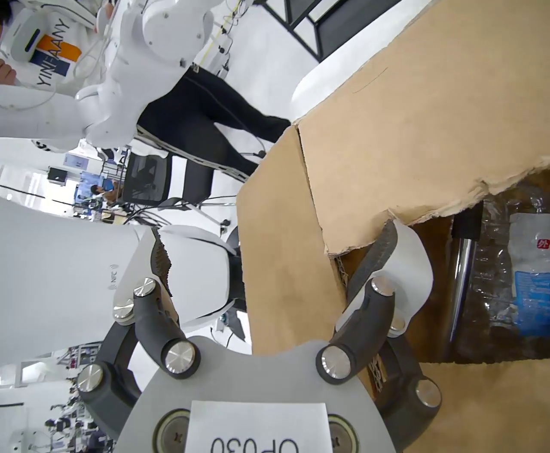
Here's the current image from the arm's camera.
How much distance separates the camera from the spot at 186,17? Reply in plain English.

I'd estimate 22.6 centimetres.

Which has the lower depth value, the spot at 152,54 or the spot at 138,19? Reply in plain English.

The spot at 138,19 is in front.

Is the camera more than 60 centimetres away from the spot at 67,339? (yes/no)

No

